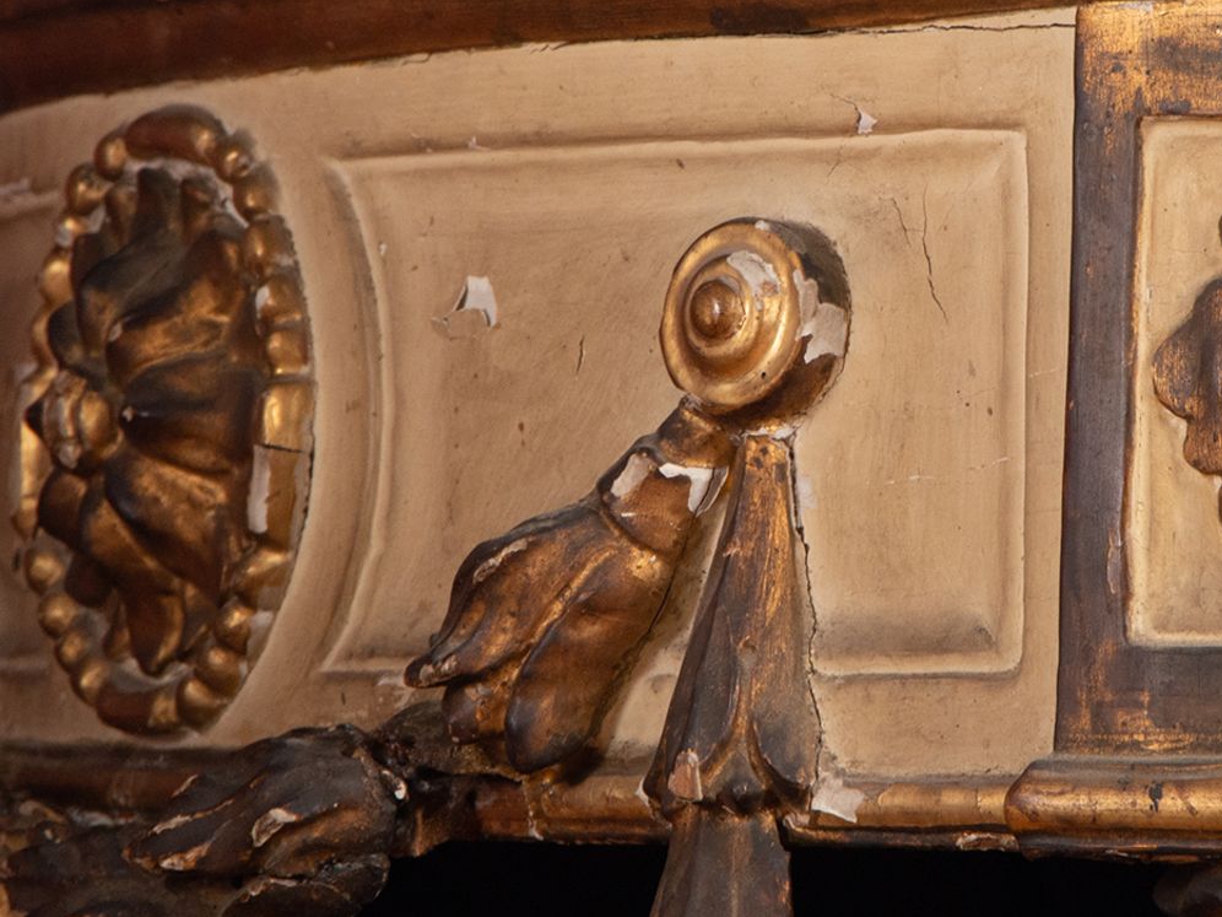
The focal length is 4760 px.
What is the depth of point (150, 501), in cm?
94.7
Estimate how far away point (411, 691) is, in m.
0.918
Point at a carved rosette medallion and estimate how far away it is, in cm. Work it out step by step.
Location: (162, 422)
Edges: (149, 728), (182, 107)
Apparent size = √((182 - 149)² + (728 - 107)²) = 622 px
Actual size ≈ 12.4 cm
Depth = focal length × actual size / apparent size = 4760 × 12.4 / 622 = 94.9 cm
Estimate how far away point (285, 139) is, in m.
0.943
